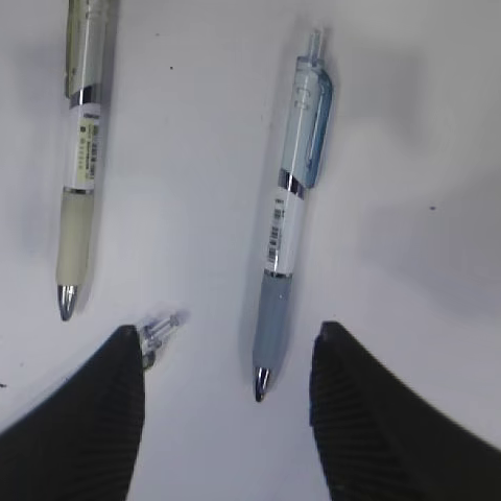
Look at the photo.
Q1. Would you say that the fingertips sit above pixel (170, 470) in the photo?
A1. yes

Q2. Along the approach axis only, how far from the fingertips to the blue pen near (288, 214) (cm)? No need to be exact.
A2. 8 cm

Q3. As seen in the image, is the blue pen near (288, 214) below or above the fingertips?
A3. above

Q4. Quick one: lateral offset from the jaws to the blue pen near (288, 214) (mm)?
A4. right 27 mm

